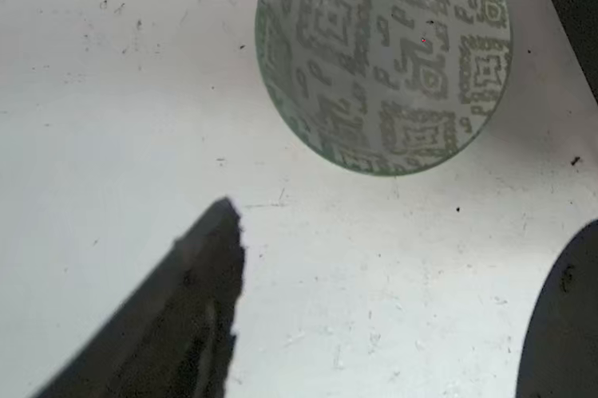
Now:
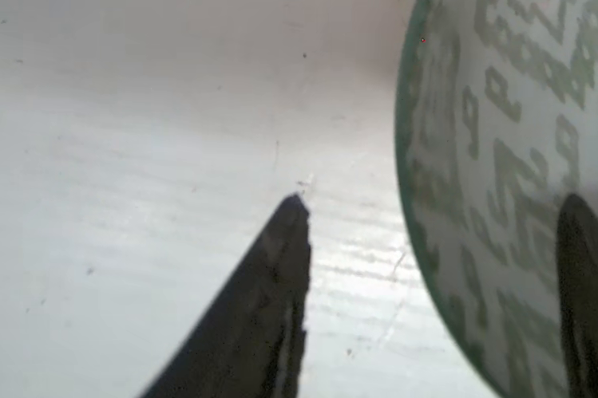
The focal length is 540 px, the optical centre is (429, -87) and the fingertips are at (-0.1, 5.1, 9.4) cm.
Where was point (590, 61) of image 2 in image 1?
[364, 52]
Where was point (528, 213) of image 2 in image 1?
[341, 124]
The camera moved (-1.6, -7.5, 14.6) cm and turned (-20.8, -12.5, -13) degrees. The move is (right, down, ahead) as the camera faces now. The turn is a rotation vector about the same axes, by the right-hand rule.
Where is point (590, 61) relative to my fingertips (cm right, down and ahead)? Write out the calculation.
Same point in image 1: (364, 52)
Lens distortion: small
Without the rotation = (364, 52) rotated by (20.8, 12.5, 13) degrees = (476, -151)
Disparity in y = -151 - 61 = -212 px
Pixels from centre = -151 - (-87) = -64 px
Depth = (focal length * move down - pixels from centre * move ahead) / disparity = (540 * (-7.5) - (-64) * 14.6) / (-212) = (-4050 - (-934.4)) / (-212) = -3115.6 / (-212) = 14.7 cm
Right of the camera ~ 4.4 cm
Down from the camera ~ 3.8 cm
Offset = (right, down, depth) - fingertips = (4.4, 3.8, 14.7) - (-0.1, 5.1, 9.4) = (4.5, -1.3, 5.3) cm
Would the fingertips close on that exact spot? no
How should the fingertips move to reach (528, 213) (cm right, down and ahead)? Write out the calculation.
Same point in image 1: (341, 124)
Lens distortion: small
Without the rotation = (341, 124) rotated by (20.8, 12.5, 13) degrees = (441, -93)
Disparity in y = -93 - 213 = -306 px
Pixels from centre = -93 - (-87) = -6 px
Depth = (focal length * move down - pixels from centre * move ahead) / disparity = (540 * (-7.5) - (-6) * 14.6) / (-306) = (-4050 - (-87.6)) / (-306) = -3962.4 / (-306) = 12.9 cm
Right of the camera ~ 2.4 cm
Down from the camera ~ 6.7 cm
Offset = (right, down, depth) - fingertips = (2.4, 6.7, 12.9) - (-0.1, 5.1, 9.4) = (2.5, 1.6, 3.5) cm
Would the fingertips close on that exact spot? no
